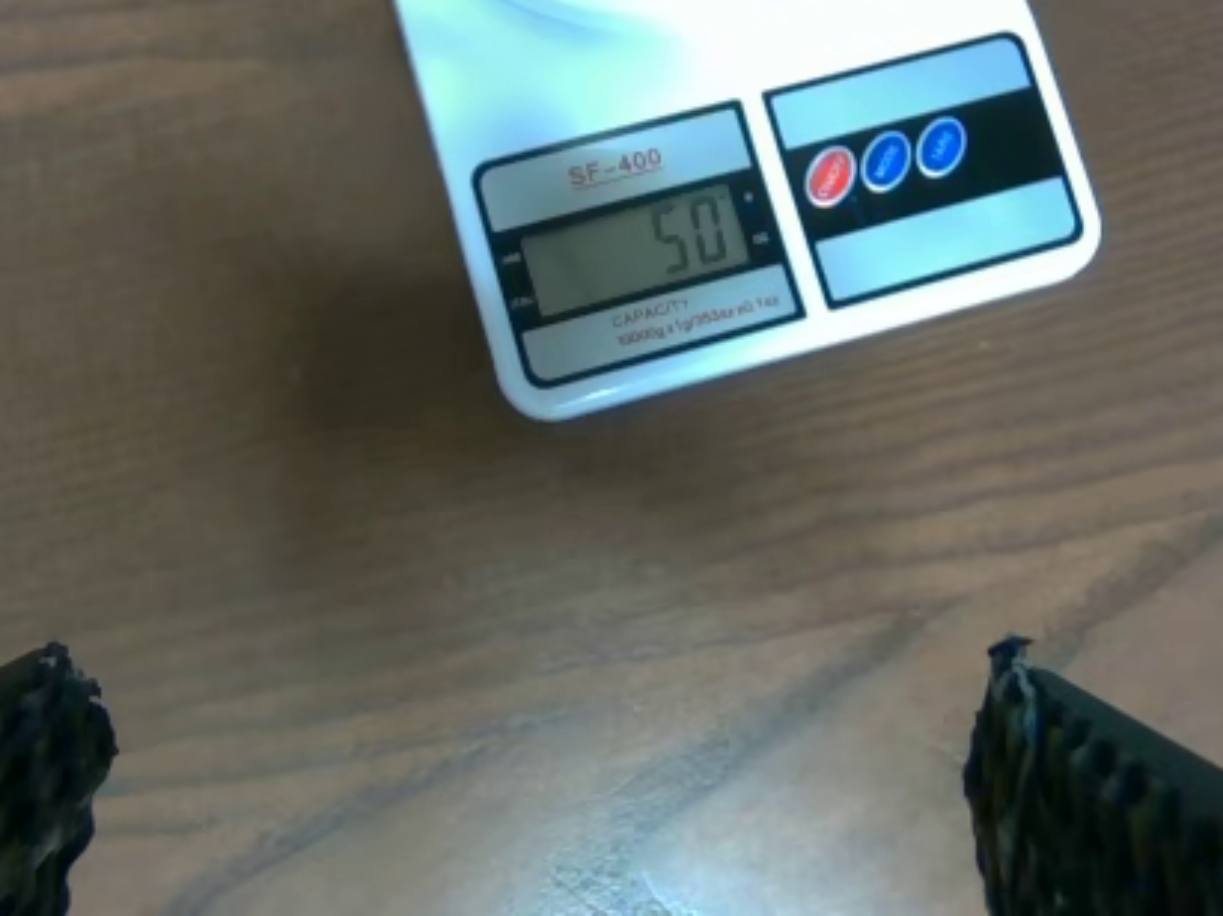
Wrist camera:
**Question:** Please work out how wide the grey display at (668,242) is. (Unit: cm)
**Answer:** Roughly 2.0 centimeters.

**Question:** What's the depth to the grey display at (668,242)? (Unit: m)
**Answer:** Roughly 0.227 meters.

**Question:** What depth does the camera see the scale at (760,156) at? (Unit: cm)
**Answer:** Roughly 23.0 centimeters.

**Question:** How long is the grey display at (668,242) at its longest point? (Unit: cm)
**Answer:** Roughly 5.1 centimeters.

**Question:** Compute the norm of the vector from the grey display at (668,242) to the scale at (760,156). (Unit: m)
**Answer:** Roughly 0.031 meters.

